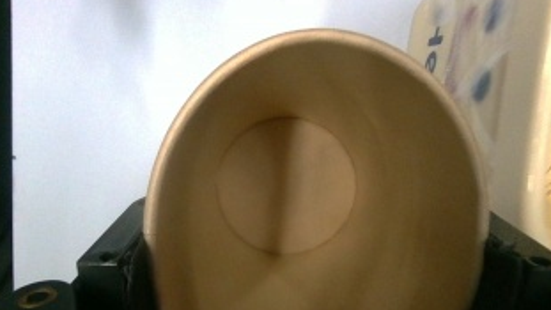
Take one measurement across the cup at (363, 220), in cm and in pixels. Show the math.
Real span ≈ 5.9 cm
Opposite edges: (144, 220), (488, 220)
Span in pixels = 488 - 144 = 344 px
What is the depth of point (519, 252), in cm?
6.6
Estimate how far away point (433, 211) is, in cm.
8.1
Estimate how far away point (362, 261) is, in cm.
10.4
